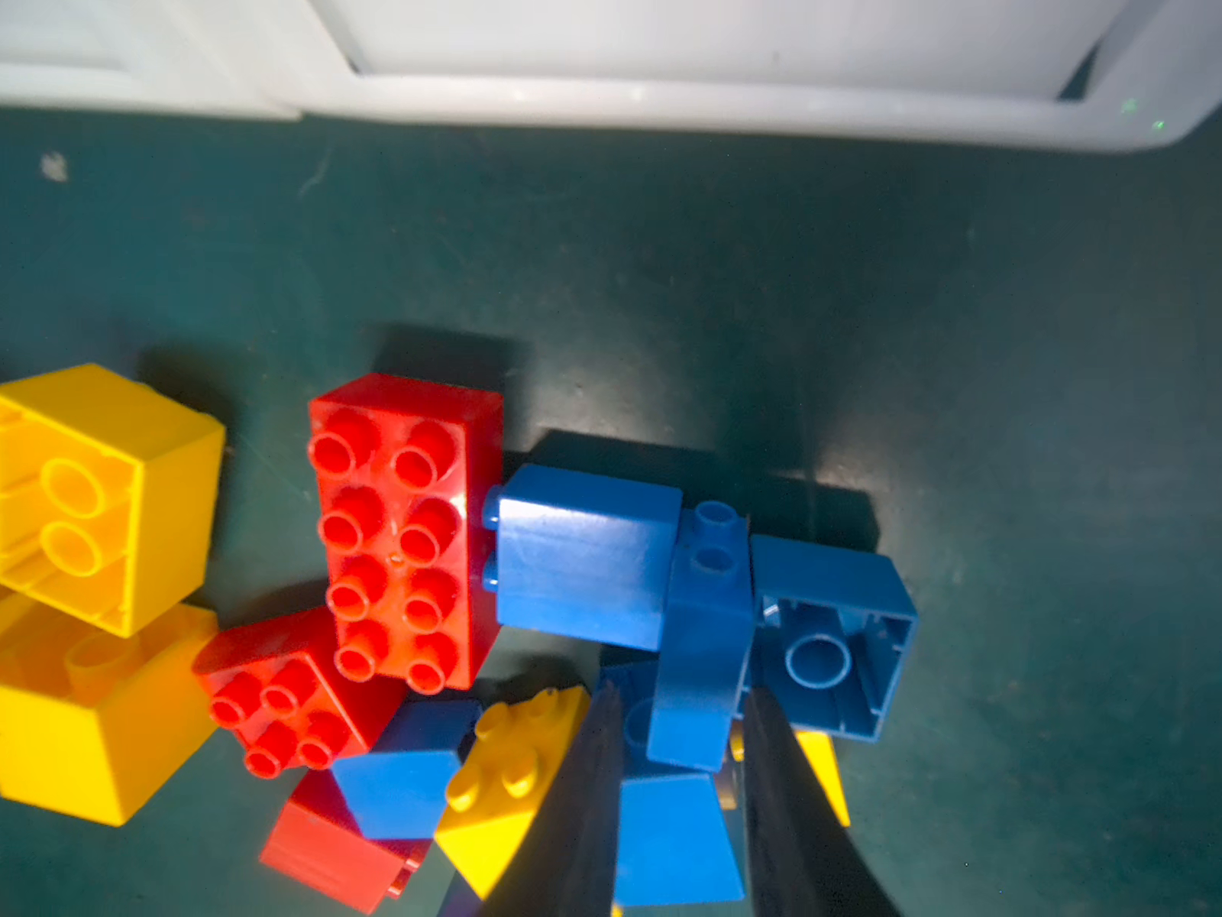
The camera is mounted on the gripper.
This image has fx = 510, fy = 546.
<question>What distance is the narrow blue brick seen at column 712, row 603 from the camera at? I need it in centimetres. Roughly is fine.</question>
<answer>Maybe 9 centimetres.</answer>
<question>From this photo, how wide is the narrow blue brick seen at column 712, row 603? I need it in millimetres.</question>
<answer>Close to 17 millimetres.</answer>
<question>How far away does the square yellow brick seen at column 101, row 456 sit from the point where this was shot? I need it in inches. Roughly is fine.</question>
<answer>Roughly 4 inches from the viewpoint.</answer>
